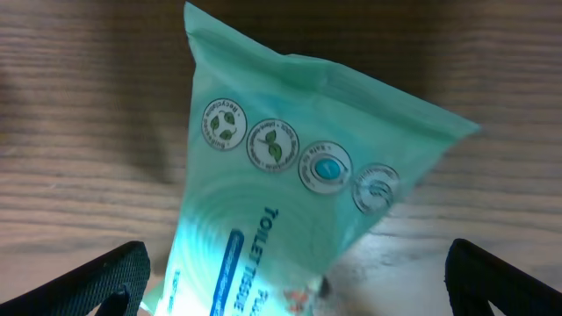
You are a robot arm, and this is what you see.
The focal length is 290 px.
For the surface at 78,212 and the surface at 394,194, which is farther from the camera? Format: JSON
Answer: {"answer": "surface at 78,212"}
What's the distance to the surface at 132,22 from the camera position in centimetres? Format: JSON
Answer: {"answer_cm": 9.8}
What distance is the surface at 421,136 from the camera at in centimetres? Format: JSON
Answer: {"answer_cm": 8.4}
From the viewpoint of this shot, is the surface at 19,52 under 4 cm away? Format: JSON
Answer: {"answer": false}
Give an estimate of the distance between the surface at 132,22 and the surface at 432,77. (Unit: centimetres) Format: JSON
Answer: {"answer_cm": 10.7}
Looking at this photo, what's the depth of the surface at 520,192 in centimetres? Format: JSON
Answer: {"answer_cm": 11.4}
